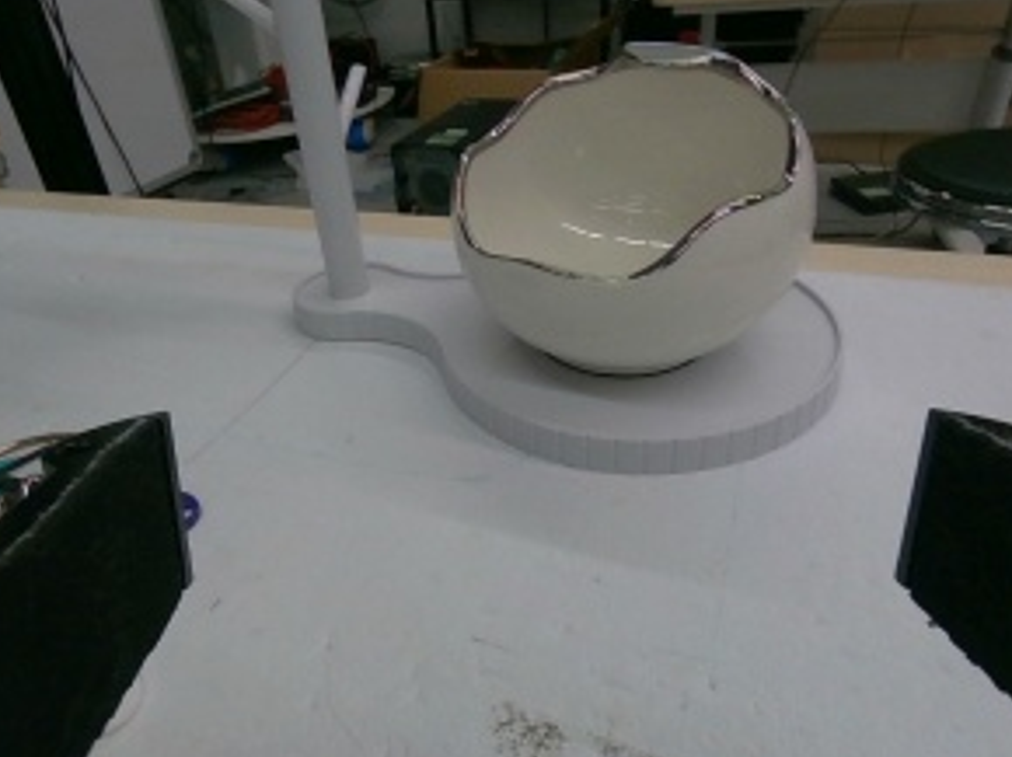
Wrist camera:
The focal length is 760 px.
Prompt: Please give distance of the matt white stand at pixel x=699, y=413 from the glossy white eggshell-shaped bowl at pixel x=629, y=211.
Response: 10.6 centimetres

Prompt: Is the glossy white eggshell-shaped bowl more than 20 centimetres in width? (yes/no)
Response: no

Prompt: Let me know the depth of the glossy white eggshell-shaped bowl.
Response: 33.2 centimetres

